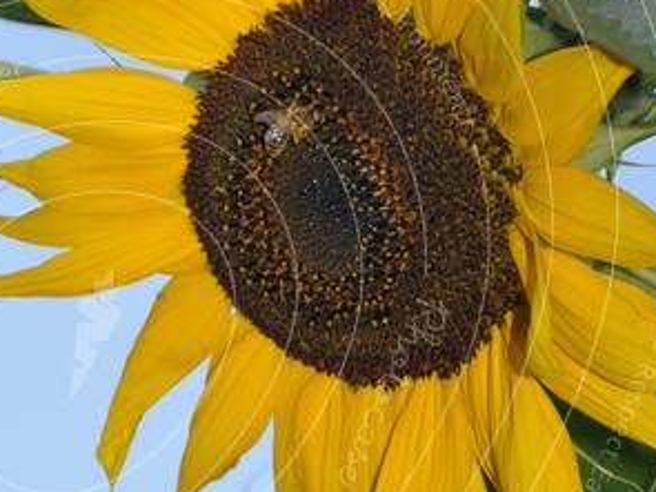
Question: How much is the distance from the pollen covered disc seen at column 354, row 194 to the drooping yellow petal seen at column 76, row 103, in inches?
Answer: 2.5 inches.

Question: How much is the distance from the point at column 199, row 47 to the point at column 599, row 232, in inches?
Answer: 3.9 inches.

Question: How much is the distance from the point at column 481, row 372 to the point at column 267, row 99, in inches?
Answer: 2.8 inches.

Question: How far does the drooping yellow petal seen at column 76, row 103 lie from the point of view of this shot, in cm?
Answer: 69.7 centimeters.

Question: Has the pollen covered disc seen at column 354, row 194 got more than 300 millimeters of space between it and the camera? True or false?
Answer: True.

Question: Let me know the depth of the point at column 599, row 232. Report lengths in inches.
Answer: 25.3 inches.

